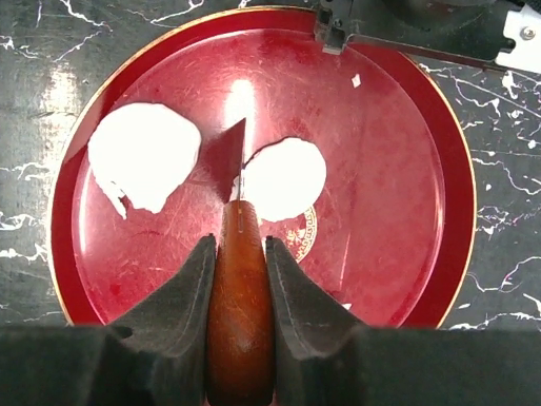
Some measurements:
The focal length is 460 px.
Q1. Would the brown wooden tool handle need a longer hook than the dough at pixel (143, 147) to pull it in to the camera?
A1. no

Q2. Zoomed in at the top of this image and scrolling down, which of the brown wooden tool handle or the dough comes into view first?
A2. the dough

Q3. Scanning the photo from its right edge to its left, does the centre come after or before the dough?
A3. before

Q4. A list of the two items meant to run from right to left was accidentally written left to right. Which item heads that mistaken list, the dough or the brown wooden tool handle?
A4. the dough

Q5. If this scene were split into depth-ordered layers for compositing, would the layer for the brown wooden tool handle sit above the layer for the dough?
A5. yes

Q6. With pixel rows counted downward from the top edge, which has the larger row number, the dough or the brown wooden tool handle?
A6. the brown wooden tool handle

